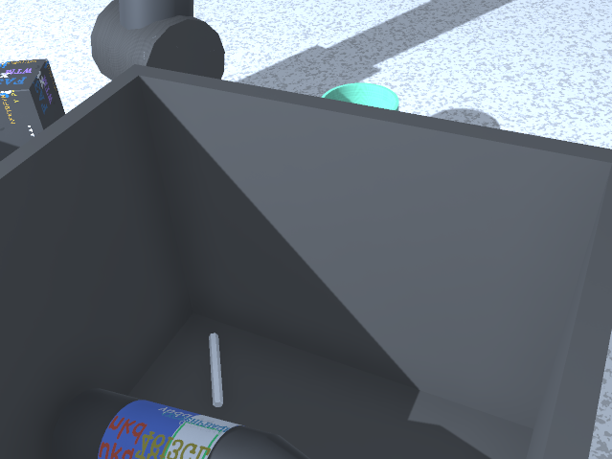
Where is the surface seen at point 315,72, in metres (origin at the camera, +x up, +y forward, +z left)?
(0.207, 0.887, -0.012)

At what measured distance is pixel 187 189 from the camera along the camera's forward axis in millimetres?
465

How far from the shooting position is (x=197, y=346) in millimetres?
529

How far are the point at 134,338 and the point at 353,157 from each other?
0.219 m

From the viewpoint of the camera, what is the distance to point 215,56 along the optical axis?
703 mm

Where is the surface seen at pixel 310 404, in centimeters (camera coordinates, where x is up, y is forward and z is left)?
(-12.6, 48.2, -0.3)

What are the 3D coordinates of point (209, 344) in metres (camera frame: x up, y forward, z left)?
(-0.091, 0.530, 0.077)

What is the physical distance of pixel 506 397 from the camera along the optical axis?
45.2cm

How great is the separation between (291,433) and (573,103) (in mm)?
542

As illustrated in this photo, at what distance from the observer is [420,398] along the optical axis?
48.2 cm

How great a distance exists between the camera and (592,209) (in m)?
0.340

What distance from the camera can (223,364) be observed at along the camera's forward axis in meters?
0.514

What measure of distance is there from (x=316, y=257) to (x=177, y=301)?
0.141 m

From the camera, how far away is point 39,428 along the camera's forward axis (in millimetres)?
412

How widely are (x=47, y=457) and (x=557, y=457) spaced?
1.106 feet

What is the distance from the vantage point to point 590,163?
1.067ft
